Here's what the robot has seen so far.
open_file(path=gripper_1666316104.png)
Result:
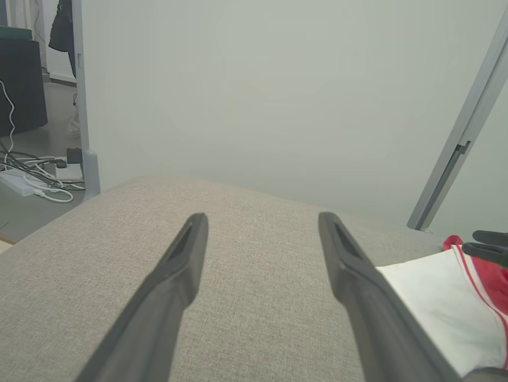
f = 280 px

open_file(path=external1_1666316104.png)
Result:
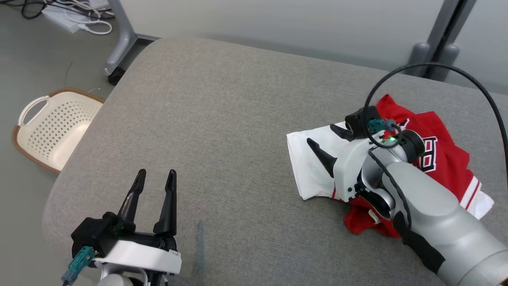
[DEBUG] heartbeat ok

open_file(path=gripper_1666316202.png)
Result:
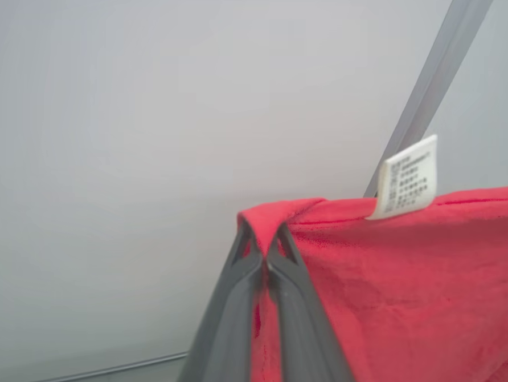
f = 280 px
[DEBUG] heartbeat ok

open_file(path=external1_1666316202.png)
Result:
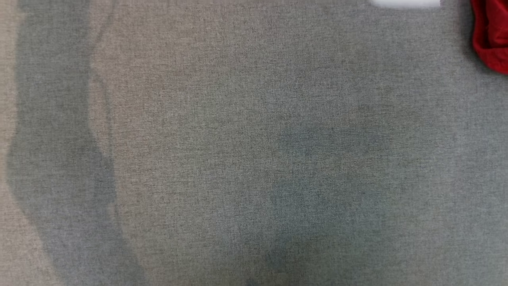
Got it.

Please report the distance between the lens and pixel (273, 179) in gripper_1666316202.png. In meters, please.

0.382 meters.

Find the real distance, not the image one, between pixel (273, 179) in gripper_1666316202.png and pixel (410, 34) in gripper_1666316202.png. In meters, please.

0.237 meters.

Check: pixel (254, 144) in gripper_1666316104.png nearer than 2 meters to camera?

Yes.

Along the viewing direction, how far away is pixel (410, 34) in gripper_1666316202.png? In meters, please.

0.305 meters.

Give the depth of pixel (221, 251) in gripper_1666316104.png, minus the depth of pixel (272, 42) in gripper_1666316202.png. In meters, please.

0.055 meters.

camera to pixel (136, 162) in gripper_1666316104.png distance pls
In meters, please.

0.840 meters.

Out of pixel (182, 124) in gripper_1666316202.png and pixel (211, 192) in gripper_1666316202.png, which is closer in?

Pixel (182, 124) in gripper_1666316202.png.

